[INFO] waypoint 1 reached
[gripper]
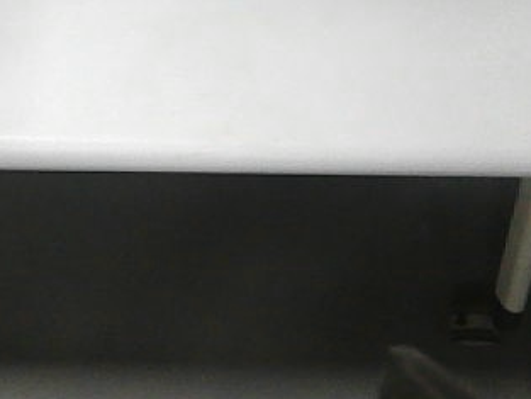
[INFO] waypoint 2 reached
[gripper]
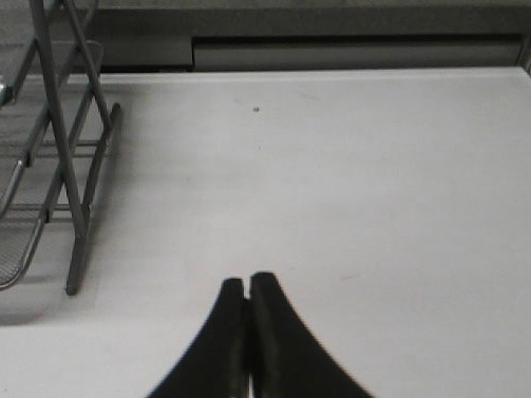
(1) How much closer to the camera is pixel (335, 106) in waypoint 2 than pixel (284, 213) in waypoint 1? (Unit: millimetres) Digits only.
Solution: 486
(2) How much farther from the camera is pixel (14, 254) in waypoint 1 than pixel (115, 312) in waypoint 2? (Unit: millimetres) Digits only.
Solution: 656
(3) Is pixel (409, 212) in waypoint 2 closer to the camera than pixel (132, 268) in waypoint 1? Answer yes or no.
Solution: yes
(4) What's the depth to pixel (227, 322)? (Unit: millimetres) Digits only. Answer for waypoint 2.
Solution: 91
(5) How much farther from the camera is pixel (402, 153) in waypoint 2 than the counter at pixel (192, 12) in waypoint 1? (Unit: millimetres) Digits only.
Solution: 224
